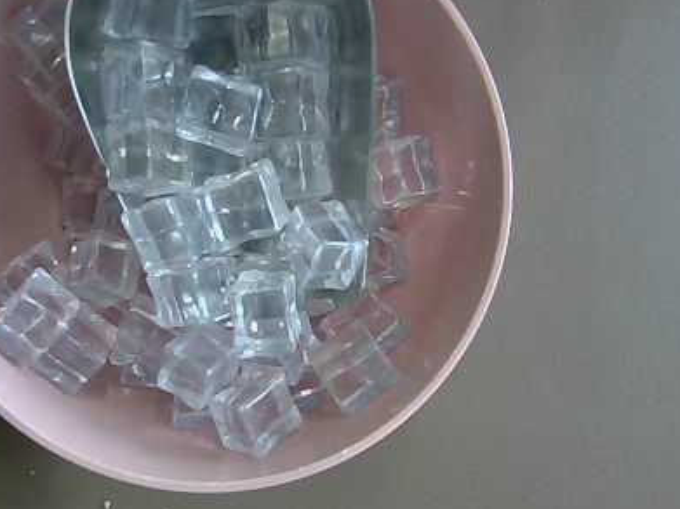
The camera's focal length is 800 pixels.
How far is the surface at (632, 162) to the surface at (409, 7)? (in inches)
approx. 6.4 inches
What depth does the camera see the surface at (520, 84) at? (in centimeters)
approx. 38.9 centimeters
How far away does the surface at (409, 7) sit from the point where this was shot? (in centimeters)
approx. 28.9 centimeters
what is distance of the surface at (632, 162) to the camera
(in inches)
approx. 15.7 inches
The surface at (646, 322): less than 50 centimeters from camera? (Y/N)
Y
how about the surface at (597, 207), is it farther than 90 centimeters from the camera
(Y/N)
N
